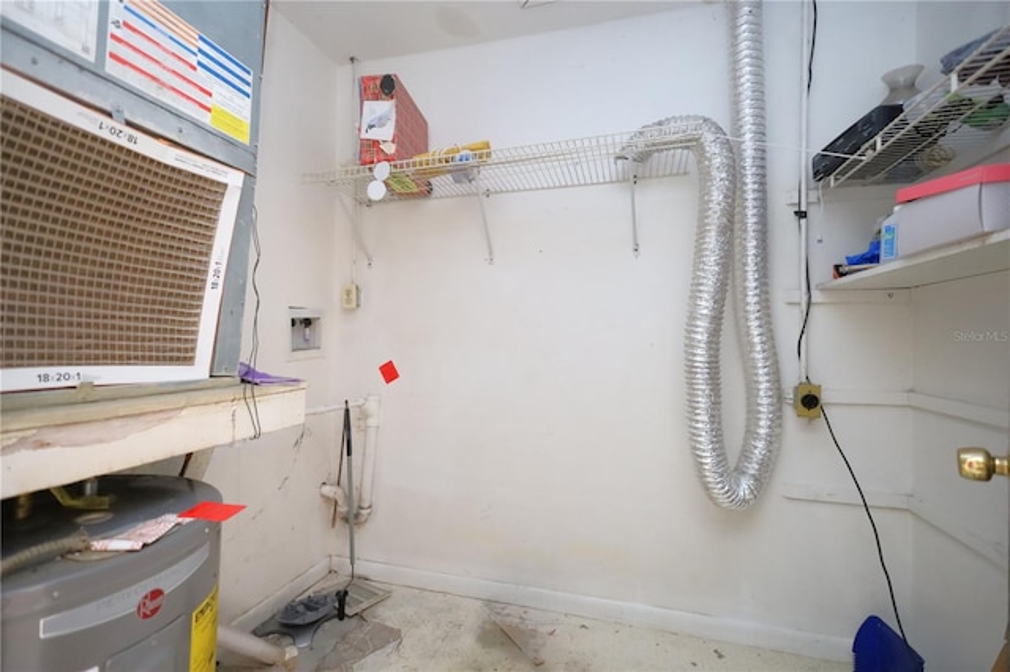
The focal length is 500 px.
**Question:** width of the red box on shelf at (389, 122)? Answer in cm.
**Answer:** 25.3 cm

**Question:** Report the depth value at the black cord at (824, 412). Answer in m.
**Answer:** 1.882 m

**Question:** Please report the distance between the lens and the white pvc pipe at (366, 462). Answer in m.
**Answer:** 2.363 m

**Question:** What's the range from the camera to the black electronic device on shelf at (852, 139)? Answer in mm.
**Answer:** 1552 mm

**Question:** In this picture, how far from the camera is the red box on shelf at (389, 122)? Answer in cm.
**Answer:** 194.3 cm

